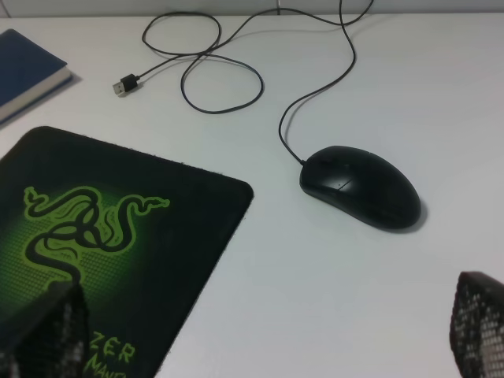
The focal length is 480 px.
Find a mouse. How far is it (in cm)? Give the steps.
Location: (361, 187)
Endpoints: (309, 158), (420, 214)
Apparent size = sqrt((420 - 309)^2 + (214 - 158)^2) = 124 px
Real size ≈ 11.2 cm
Depth = focal length * real size / apparent size = 480 * 11.2 / 124 = 43.4 cm
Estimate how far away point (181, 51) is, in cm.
61.9
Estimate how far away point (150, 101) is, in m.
0.561
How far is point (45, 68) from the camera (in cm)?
59.2
